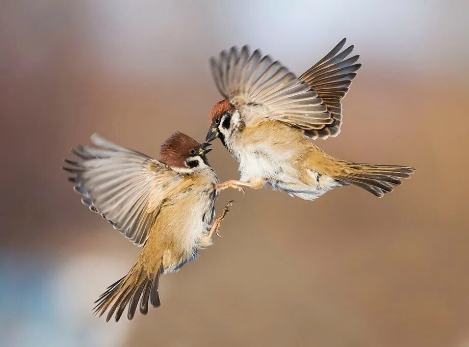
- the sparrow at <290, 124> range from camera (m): 0.456
